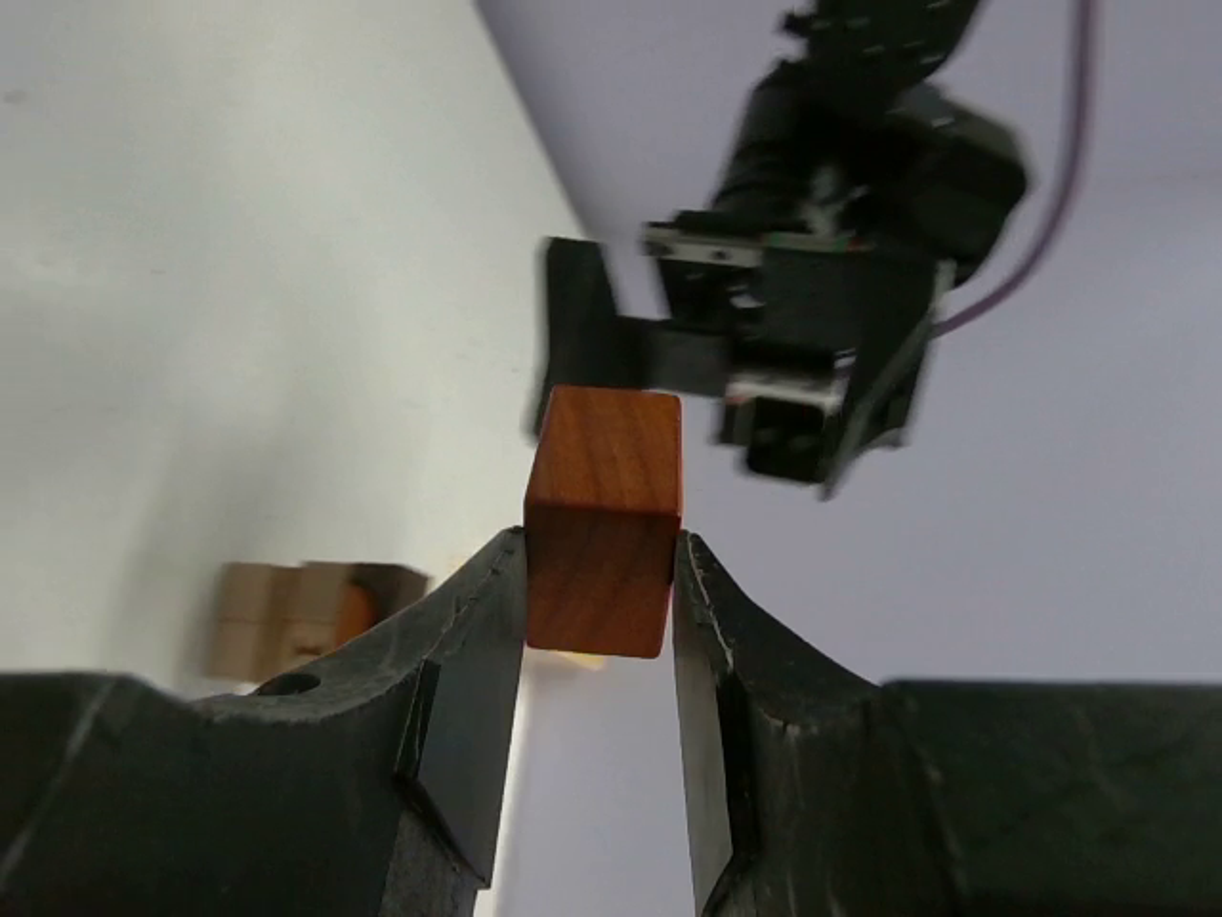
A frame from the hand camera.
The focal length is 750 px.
Q1. What's the end-to-end length of the reddish-brown block?
A1. 5.8 centimeters

Q2. i need the depth for the reddish-brown block
A2. 13.9 centimeters

Q3. Estimate the reddish-brown block's real width, not how big it looks in the image.
A3. 2.9 centimeters

